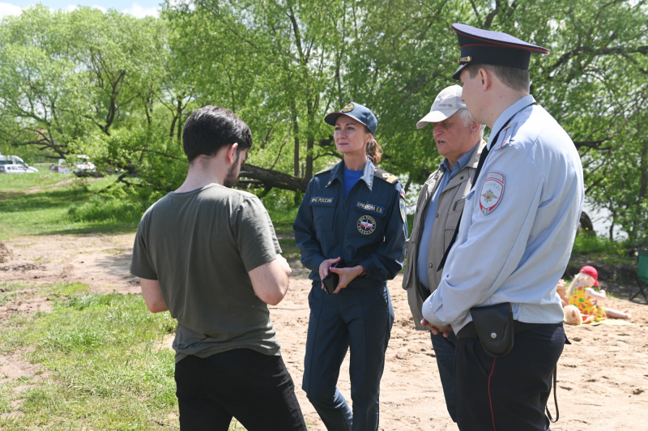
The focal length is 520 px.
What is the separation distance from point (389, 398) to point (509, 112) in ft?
10.3

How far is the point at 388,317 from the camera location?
10.3 ft

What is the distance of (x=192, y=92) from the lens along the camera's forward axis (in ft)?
79.8

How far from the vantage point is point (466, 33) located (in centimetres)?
205

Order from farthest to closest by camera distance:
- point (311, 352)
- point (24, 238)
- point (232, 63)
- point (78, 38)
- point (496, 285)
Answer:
point (78, 38) > point (232, 63) > point (24, 238) > point (311, 352) > point (496, 285)

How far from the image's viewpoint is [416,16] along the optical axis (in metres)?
13.7

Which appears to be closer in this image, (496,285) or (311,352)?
(496,285)

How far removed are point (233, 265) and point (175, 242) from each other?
252 mm

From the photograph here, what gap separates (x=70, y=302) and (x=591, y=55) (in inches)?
476

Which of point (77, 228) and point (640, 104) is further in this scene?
point (77, 228)

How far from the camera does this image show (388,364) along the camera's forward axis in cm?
534

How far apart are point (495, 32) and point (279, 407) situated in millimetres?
1750

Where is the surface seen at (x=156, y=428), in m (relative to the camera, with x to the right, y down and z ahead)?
(-1.18, 1.51, 3.68)

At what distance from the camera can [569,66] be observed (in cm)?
1262

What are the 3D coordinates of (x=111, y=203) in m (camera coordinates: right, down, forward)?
(-7.86, -0.43, 19.27)

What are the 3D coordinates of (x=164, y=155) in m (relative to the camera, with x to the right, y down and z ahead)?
(-5.40, -2.05, 17.67)

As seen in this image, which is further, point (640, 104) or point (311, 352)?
point (640, 104)

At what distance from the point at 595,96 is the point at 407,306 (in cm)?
807

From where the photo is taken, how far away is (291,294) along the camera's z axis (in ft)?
28.2

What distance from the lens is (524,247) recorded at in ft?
5.84

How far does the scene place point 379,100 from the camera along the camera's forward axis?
42.3 ft

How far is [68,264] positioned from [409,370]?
836cm

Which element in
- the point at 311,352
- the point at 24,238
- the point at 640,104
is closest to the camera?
the point at 311,352
